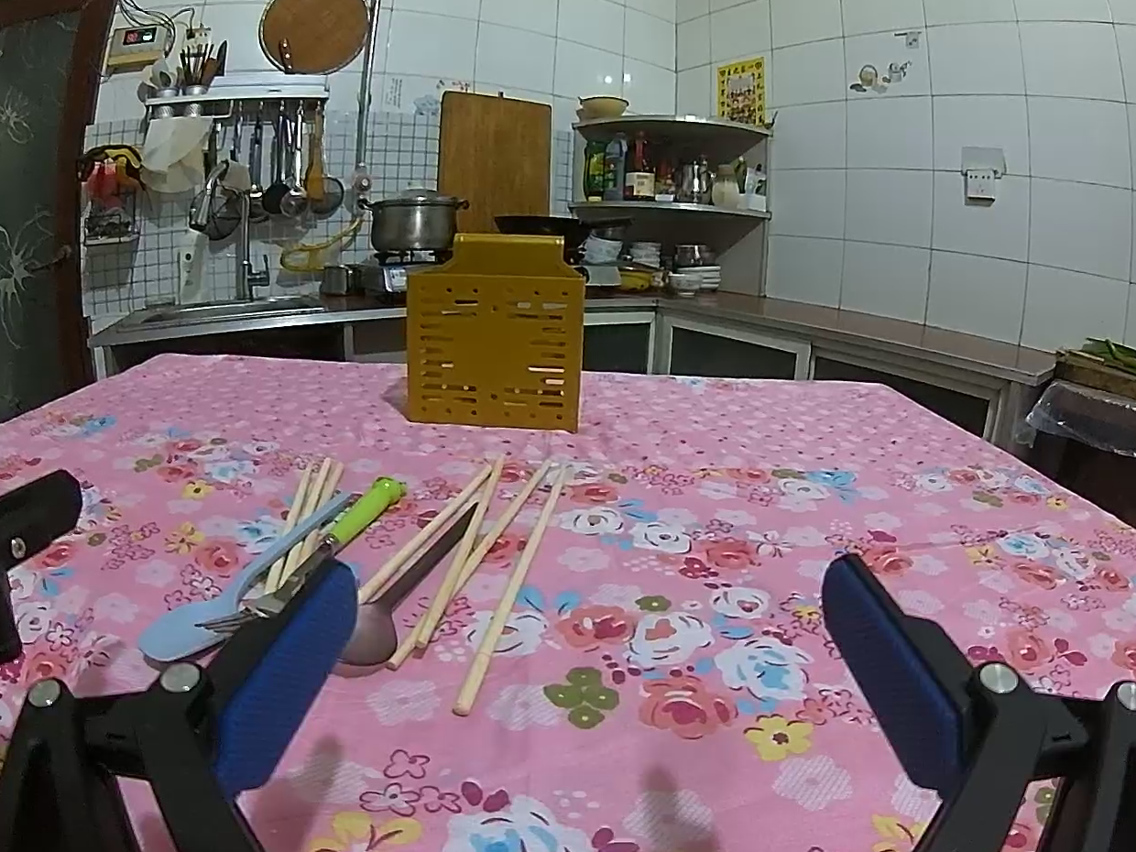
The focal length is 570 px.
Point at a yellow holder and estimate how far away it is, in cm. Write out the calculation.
Location: (495, 323)
Opposite edges: (408, 328), (583, 334)
Apparent size = √((583 - 408)² + (334 - 328)²) = 175 px
Actual size ≈ 14.9 cm
Distance = focal length · actual size / apparent size = 570 · 14.9 / 175 = 48.5 cm
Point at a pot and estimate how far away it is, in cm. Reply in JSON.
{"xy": [413, 220], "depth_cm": 138.1}
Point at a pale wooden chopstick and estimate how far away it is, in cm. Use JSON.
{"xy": [536, 538], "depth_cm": 29.5}
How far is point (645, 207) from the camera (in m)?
1.95
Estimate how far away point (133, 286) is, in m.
1.27
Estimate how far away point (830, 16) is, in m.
1.53
